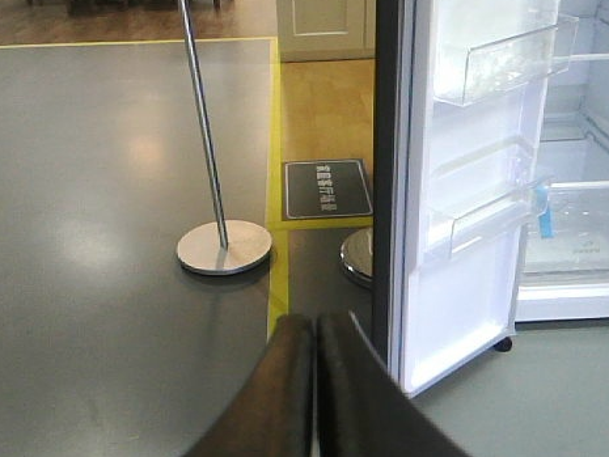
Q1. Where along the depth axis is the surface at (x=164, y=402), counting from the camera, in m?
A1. 1.38 m.

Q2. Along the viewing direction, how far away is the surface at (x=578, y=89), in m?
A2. 1.69 m.

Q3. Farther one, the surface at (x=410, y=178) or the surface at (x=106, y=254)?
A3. The surface at (x=106, y=254).

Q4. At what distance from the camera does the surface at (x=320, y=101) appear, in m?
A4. 2.99 m.

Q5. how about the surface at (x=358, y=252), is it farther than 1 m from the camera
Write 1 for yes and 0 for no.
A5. 1

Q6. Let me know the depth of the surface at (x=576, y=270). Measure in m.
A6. 1.51 m.

